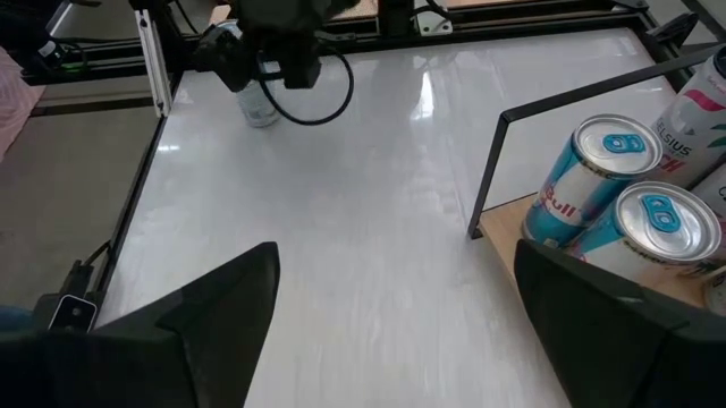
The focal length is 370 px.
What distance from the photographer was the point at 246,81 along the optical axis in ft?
1.238

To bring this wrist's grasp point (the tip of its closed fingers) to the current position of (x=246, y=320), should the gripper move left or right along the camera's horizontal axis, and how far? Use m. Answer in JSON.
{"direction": "left", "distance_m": 0.036}

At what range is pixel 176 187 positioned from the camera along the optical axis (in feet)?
1.594

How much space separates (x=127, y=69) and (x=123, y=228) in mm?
316

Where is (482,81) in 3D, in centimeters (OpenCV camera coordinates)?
(17.9, -17.9, 53.4)

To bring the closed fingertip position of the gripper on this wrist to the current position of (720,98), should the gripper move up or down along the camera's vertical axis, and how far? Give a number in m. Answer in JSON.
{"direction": "up", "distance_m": 0.087}

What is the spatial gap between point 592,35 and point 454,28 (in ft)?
0.691

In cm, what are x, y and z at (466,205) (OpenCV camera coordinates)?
(12.4, 0.2, 42.6)

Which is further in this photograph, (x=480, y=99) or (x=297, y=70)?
(x=480, y=99)

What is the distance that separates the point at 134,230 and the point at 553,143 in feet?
1.756

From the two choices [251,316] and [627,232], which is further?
[627,232]

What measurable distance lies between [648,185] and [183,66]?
2.135ft

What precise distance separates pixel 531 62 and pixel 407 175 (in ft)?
0.905

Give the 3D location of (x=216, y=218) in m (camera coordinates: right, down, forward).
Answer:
(-0.178, 0.018, 0.453)

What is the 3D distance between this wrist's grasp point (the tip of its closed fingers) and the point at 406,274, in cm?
28.9

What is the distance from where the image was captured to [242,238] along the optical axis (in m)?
0.434

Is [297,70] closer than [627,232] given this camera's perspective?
No

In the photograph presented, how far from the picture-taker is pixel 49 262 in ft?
4.199

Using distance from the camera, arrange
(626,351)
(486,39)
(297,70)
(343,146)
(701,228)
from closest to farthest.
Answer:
(626,351), (701,228), (297,70), (343,146), (486,39)

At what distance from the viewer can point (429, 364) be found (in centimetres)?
34.0

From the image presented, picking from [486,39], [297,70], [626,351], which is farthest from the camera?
[486,39]

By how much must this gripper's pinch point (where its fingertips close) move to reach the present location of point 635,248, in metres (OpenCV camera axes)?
(0.145, 0.007, 0.097)

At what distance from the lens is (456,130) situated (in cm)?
48.8

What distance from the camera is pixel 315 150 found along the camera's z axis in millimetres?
495

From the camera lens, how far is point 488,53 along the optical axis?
1.852 feet

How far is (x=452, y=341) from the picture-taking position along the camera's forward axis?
34.9 centimetres

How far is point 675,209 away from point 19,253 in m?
1.796
